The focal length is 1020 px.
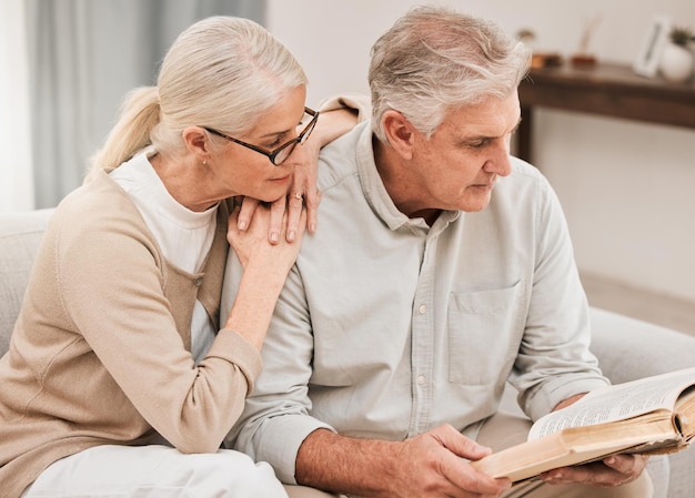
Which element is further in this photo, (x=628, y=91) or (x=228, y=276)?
(x=628, y=91)

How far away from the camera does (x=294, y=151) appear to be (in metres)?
1.59

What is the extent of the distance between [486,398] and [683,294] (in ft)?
7.80

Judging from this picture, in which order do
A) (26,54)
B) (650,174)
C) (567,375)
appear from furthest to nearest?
(650,174), (26,54), (567,375)

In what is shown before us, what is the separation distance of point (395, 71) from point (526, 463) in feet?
2.15

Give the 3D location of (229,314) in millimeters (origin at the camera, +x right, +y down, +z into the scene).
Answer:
(-189, 105, 1626)

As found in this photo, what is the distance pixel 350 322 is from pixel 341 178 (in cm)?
25

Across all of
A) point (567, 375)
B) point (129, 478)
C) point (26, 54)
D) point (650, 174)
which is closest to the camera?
point (129, 478)

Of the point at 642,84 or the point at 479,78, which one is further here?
the point at 642,84

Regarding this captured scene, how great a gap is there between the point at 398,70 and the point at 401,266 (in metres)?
0.33

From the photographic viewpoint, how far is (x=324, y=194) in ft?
5.68

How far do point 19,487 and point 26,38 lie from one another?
2004mm

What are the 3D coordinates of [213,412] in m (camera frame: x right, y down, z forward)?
(-0.19, 0.24, 1.48)

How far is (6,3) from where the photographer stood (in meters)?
3.11

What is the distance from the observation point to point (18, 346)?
5.19ft

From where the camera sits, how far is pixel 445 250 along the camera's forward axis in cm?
176

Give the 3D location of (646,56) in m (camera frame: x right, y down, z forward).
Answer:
(1.10, -0.71, 3.74)

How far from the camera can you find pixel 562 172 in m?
4.25

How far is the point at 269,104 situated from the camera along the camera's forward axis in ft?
4.97

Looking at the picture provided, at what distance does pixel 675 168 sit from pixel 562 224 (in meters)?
2.23

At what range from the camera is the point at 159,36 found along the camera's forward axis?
11.6 ft

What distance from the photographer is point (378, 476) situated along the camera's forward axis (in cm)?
154

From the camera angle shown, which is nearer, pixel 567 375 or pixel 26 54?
pixel 567 375
